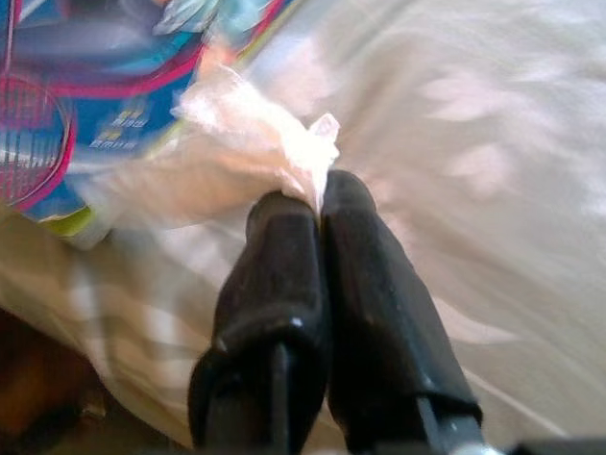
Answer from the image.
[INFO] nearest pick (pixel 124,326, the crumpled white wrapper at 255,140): crumpled white wrapper at 255,140
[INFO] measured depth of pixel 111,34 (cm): 12.2
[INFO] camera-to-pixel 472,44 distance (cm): 16.6
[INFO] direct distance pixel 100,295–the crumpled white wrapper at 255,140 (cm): 9.7
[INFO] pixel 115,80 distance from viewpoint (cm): 11.9
